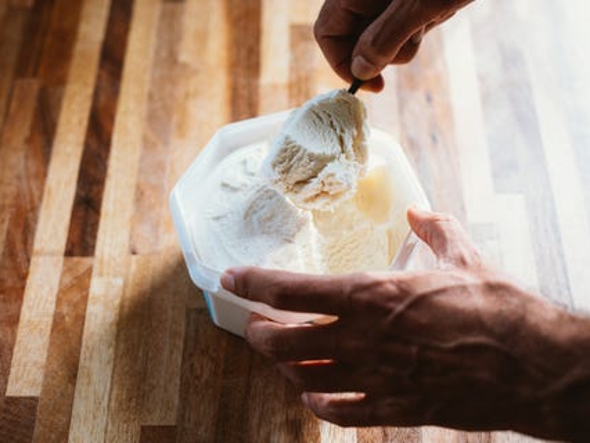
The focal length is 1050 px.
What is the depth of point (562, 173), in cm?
74.8
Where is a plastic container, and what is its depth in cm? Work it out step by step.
Pixel: (190, 208)
Endpoints: (179, 238), (420, 186)
Apparent size = √((420 - 179)² + (238 - 186)²) = 247 px
Real size ≈ 15.3 cm
Distance from the camera = focal length · real size / apparent size = 1050 · 15.3 / 247 = 65.0 cm
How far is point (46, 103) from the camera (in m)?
0.768
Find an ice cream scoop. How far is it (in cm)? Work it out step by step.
Pixel: (320, 151)
Endpoints: (294, 202), (351, 94)
Apparent size = √((351 - 294)² + (202 - 94)²) = 122 px
Real size ≈ 7.2 cm
Distance from the camera = focal length · real size / apparent size = 1050 · 7.2 / 122 = 62.0 cm
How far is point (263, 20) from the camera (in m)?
0.812
